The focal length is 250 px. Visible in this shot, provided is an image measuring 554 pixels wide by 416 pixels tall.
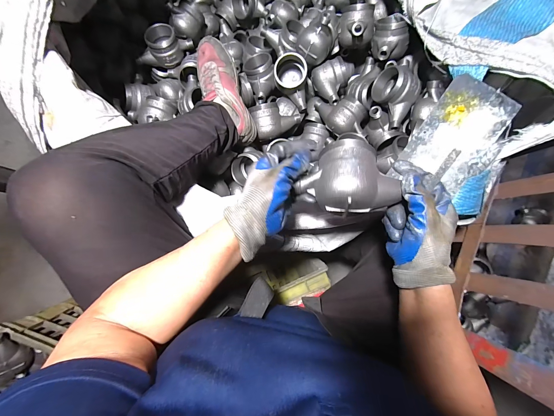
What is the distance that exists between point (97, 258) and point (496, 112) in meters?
0.628

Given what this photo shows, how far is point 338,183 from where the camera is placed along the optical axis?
0.974 ft

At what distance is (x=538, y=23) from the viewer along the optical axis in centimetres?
44.3

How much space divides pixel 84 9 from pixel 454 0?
737 mm

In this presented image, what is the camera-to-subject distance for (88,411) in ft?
0.518

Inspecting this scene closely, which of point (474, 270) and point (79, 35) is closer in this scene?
point (79, 35)

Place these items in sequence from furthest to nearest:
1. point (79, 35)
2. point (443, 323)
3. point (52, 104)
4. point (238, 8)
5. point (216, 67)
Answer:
point (238, 8) → point (79, 35) → point (216, 67) → point (52, 104) → point (443, 323)

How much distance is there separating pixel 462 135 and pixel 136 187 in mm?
522

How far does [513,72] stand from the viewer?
39.4 centimetres

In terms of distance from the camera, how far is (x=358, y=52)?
0.689 metres

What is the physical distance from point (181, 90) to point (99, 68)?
0.627ft

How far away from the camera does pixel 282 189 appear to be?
286 millimetres

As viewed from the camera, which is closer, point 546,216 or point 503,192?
point 503,192

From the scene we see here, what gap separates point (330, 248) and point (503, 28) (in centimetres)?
49.3

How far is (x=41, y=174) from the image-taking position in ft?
0.826

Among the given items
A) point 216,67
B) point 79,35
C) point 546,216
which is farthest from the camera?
point 546,216

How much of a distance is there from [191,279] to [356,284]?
1.000ft

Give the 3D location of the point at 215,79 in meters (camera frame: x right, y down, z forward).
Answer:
(-0.127, -0.264, 0.515)

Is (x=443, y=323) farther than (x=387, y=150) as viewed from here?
No

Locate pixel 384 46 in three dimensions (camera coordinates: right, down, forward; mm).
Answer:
(242, -364, 565)

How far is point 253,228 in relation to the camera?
285mm

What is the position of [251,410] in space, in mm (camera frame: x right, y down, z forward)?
(-18, 140, 172)

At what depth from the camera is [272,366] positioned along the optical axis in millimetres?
203
